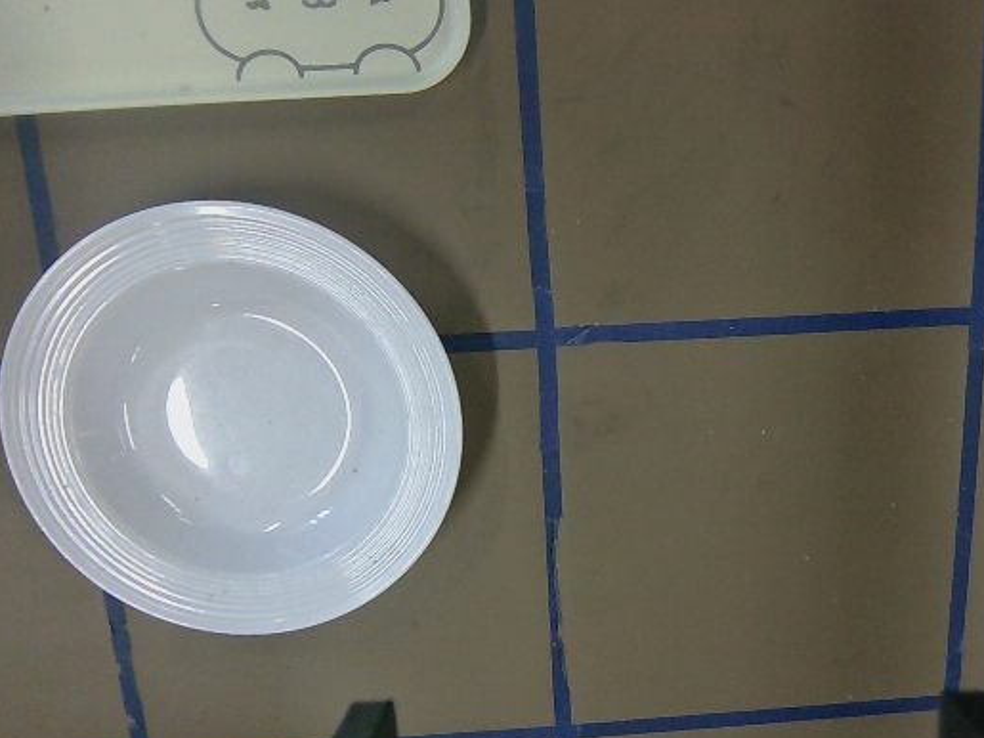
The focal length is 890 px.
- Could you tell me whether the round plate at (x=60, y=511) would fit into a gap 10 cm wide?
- No.
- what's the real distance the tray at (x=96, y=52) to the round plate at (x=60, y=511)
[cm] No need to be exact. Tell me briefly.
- 22 cm
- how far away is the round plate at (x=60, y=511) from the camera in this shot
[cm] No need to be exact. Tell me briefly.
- Estimated at 45 cm.
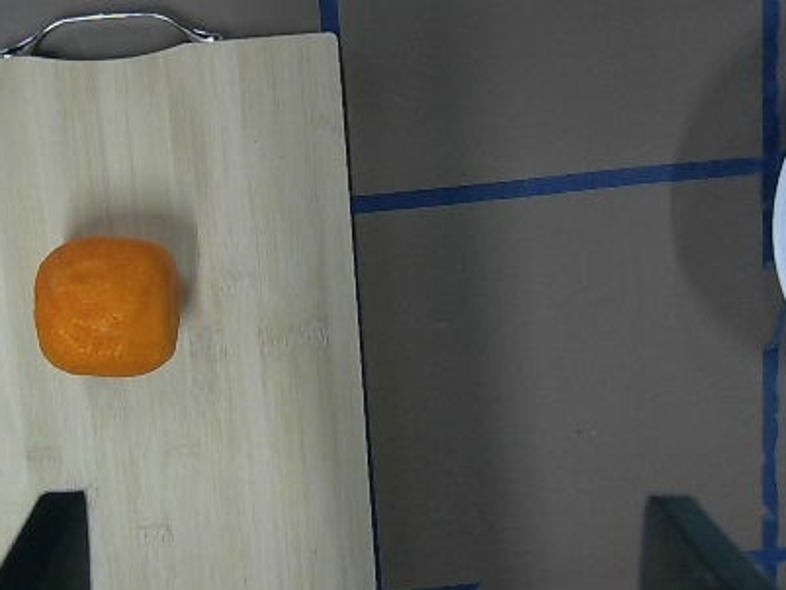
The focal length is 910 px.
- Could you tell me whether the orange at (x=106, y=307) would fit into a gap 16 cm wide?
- Yes.
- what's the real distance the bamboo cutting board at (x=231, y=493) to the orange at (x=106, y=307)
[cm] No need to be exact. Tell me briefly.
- 15 cm
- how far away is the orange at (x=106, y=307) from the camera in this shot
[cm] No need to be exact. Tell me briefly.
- Estimated at 42 cm.
